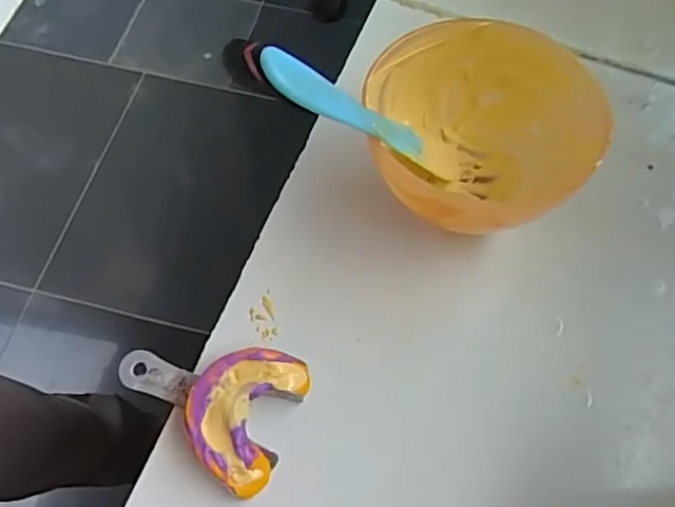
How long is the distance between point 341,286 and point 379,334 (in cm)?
4.1

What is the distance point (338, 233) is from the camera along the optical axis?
1.365ft

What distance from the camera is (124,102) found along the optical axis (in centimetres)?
143.5

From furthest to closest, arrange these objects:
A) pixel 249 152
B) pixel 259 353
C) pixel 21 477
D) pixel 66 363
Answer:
1. pixel 249 152
2. pixel 66 363
3. pixel 21 477
4. pixel 259 353

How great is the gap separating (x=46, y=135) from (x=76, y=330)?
0.488 m

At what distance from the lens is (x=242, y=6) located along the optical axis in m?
1.577

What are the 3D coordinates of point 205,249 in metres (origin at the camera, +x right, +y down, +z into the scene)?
(-0.324, -0.009, 1.515)

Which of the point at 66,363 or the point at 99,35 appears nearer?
the point at 66,363

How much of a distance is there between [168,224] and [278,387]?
1.253 metres

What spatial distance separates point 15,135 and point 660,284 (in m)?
1.446

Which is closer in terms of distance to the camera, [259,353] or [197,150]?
[259,353]

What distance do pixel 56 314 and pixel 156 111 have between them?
20.18 inches

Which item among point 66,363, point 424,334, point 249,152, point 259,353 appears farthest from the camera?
point 249,152

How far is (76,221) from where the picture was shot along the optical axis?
1.483 meters

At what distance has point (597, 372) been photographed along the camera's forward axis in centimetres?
33.7

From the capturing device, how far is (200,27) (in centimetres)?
156.1

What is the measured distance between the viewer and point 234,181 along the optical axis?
1.452 meters

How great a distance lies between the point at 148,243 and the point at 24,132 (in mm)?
373

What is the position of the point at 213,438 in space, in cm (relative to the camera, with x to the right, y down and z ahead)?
(-6.1, 9.1, 30.4)

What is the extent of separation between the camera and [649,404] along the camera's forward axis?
0.327 meters

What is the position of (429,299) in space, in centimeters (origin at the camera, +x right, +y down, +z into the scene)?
(5.9, 2.9, 39.4)

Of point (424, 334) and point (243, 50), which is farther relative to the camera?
point (243, 50)

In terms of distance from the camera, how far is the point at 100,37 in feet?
4.967
